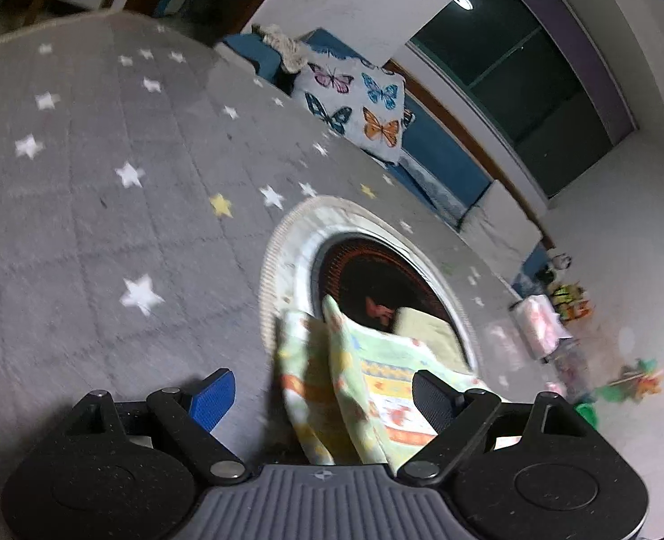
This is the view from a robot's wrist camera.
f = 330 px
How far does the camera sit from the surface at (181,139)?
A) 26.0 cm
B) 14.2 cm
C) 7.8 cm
A

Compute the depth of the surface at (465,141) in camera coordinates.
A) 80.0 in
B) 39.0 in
A

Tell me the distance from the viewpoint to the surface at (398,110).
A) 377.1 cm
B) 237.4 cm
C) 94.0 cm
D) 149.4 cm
D

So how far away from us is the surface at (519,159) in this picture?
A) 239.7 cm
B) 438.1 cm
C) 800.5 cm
A

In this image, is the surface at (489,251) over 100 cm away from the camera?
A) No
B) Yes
B

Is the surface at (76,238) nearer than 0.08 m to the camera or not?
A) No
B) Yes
A

